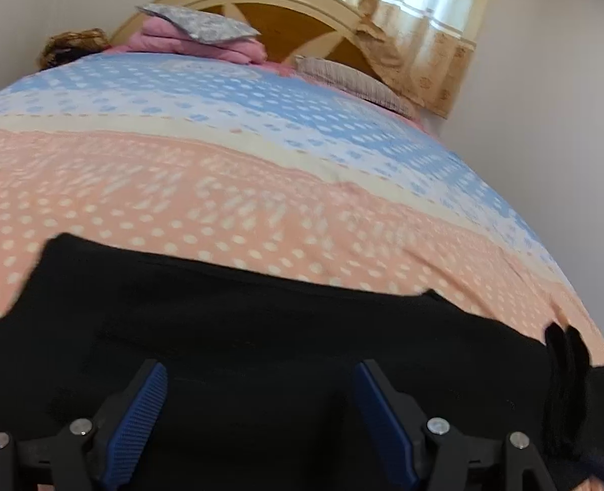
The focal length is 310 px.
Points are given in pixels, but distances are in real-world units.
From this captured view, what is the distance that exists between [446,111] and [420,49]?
43.3cm

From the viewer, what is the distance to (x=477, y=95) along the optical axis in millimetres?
1609

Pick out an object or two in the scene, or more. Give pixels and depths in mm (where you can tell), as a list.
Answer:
- wooden headboard (318,5)
- grey pillow (197,36): 933 mm
- striped pillow (348,76): 1358 mm
- bed (217,182): 278 mm

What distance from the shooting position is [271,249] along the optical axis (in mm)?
229

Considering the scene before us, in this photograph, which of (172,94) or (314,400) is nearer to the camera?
(314,400)

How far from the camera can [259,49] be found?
1169 millimetres

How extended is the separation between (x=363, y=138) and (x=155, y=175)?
0.479 m

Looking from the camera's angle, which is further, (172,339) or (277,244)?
(277,244)

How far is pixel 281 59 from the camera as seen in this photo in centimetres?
146.1

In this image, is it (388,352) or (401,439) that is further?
(388,352)

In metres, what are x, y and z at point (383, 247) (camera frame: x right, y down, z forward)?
(0.075, 0.001, 0.279)

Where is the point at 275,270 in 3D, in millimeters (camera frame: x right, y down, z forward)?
(-18, 17, 212)

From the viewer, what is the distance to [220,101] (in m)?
0.495

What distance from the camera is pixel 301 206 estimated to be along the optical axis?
0.967 ft

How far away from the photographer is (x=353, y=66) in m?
1.503

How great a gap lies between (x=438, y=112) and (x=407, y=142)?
1.173 meters

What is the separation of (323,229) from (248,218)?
0.223ft

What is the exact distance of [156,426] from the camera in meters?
0.091
